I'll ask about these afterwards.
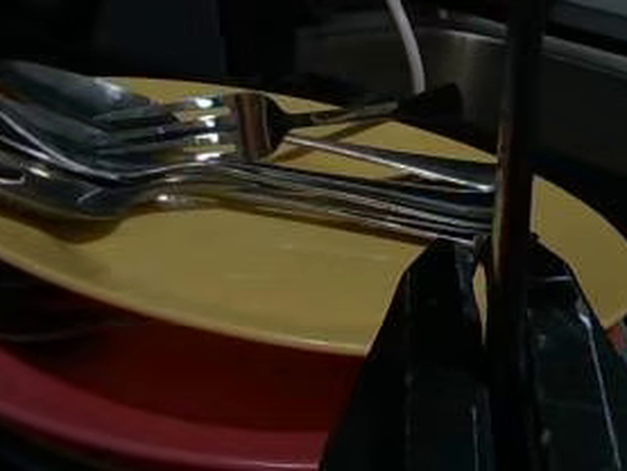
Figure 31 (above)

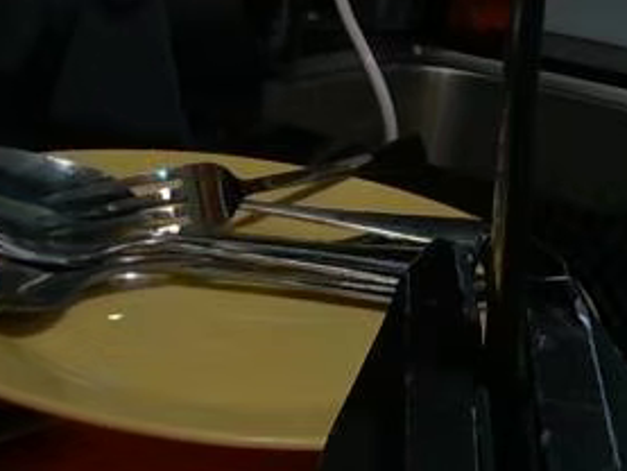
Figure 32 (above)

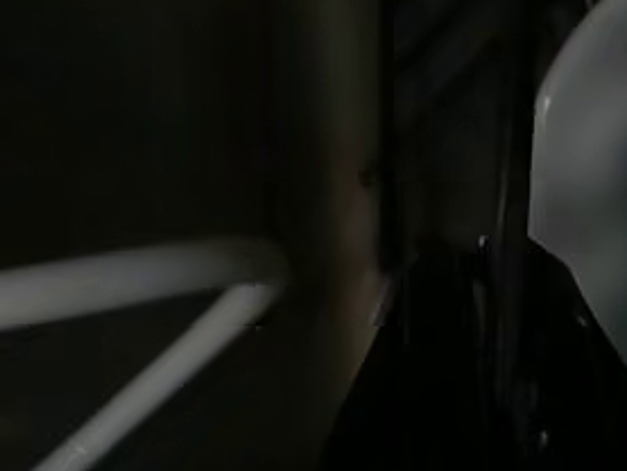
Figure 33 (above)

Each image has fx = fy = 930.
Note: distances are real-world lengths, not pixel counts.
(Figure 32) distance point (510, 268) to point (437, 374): 12 millimetres
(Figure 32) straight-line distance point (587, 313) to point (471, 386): 14 millimetres
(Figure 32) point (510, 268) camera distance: 83 millimetres
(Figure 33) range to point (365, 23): 426 millimetres
